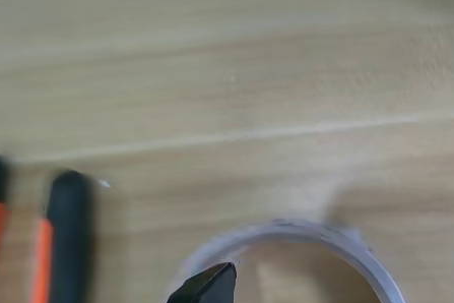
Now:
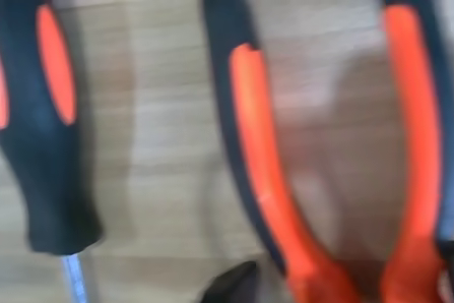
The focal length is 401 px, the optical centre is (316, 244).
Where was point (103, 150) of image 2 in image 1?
out of view
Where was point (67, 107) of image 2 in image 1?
out of view
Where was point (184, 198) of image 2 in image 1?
out of view
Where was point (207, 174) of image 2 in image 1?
out of view
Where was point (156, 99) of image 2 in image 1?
out of view
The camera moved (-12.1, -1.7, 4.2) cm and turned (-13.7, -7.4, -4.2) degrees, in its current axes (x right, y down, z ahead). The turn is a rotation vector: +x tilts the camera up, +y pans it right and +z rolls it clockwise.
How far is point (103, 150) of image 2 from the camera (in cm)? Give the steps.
Same point in image 1: out of view, so can't triangulate
Estimated depth ≈ 13.5 cm
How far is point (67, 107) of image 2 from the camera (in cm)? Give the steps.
Same point in image 1: out of view, so can't triangulate
Estimated depth ≈ 12.0 cm
